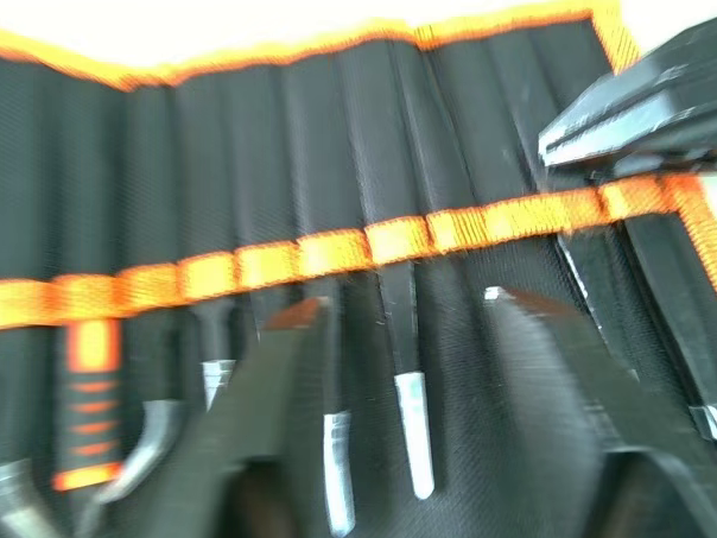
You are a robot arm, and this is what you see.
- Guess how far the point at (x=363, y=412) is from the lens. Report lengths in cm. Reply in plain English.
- The camera is 11.1 cm from the point at (x=363, y=412).
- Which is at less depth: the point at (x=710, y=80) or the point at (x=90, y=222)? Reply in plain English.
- The point at (x=710, y=80).
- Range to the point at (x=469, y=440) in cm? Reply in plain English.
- The camera is 10.8 cm from the point at (x=469, y=440).
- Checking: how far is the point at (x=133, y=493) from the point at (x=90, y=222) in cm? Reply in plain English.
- Approximately 6.4 cm.
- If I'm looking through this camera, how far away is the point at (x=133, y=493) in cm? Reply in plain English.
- Approximately 10.4 cm.
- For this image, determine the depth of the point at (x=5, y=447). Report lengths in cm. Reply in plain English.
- That's 9.7 cm.
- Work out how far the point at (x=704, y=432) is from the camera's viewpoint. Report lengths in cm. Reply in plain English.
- It's roughly 10.3 cm from the lens.
